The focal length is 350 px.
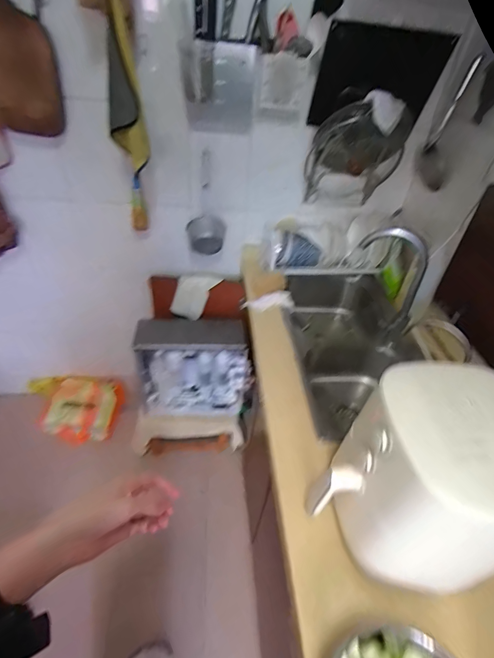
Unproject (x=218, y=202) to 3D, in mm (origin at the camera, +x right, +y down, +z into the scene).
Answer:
(-94, -418, 1159)

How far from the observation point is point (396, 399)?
493 millimetres

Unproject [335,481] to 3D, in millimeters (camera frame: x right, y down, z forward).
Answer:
(142, 245, 546)

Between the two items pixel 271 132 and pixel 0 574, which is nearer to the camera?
pixel 0 574

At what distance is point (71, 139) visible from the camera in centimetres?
104.5

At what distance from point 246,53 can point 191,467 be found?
1.386m

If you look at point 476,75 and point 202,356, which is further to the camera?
point 202,356

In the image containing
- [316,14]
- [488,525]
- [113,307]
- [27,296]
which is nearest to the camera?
[488,525]

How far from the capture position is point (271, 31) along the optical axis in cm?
90.6

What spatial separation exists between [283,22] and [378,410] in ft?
3.119

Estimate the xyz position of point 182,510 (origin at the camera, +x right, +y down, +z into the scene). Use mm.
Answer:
(-246, 697, 1315)

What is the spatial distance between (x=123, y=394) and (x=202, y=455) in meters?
0.520

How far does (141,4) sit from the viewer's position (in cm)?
98.9

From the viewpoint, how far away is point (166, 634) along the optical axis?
1.075 m

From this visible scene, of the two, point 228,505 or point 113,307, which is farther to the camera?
point 113,307

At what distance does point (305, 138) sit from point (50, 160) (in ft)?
2.602

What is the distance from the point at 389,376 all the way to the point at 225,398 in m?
0.972

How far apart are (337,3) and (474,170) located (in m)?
0.529

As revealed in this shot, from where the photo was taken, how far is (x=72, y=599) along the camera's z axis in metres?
1.113

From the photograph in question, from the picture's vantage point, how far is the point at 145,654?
103.3 cm

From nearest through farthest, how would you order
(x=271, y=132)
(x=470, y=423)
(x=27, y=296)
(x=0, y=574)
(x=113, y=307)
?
(x=0, y=574) < (x=470, y=423) < (x=271, y=132) < (x=27, y=296) < (x=113, y=307)

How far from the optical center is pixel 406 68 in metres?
0.924

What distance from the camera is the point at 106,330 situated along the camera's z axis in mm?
1763
